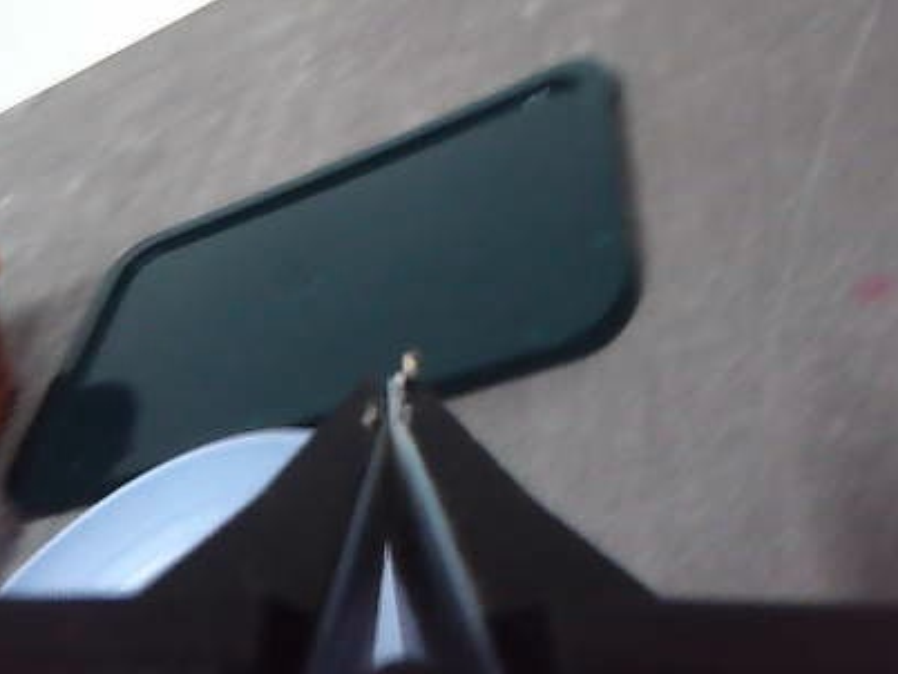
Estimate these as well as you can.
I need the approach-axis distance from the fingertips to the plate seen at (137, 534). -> 0.139m
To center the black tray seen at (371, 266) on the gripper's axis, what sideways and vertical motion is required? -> Left: 0.007m / down: 0.088m
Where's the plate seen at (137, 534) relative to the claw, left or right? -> Left
